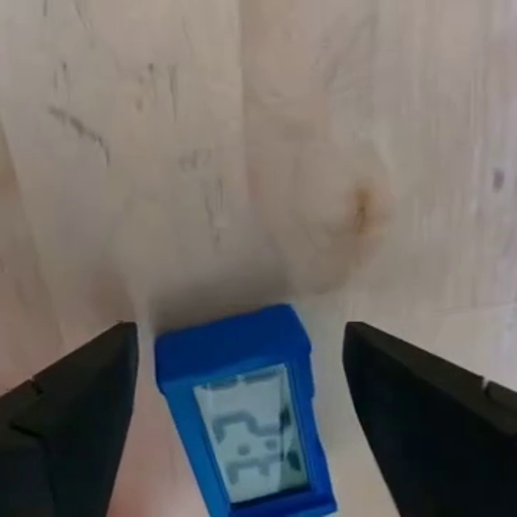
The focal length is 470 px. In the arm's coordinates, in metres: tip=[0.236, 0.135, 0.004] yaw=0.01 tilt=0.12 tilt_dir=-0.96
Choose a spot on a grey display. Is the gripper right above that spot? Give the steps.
Grey display: at (244, 417)
Going straight down, the gripper lands at: (239, 339)
Offset right in the image ≈ 0.002 m
Offset up in the image ≈ -0.018 m
Image right, in the arm's axes = (cos(yaw), sin(yaw)) = (cos(0.01), sin(0.01)) = (1.000, 0.010)
Image up, in the arm's axes = (-sin(yaw), cos(yaw)) = (-0.010, 1.000)
Move = offset right * image right + offset up * image up = 0.002 * (1.000, 0.010) + (-0.018) * (-0.010, 1.000) = (0.002, -0.018) m
New position = tip + move = (0.236, 0.135) + (0.002, -0.018) = (0.238, 0.117) m
Length of the move = sqrt(0.002^2 + (-0.018)^2) = 0.018 m
Lined up (within 0.02 m)? 0.018 < 0.02, so yes
